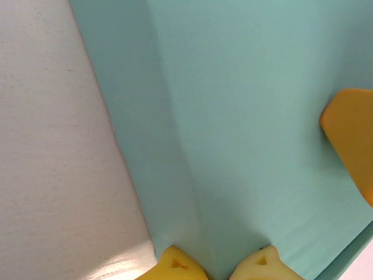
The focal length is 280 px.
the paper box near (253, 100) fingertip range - 5.5 centimeters
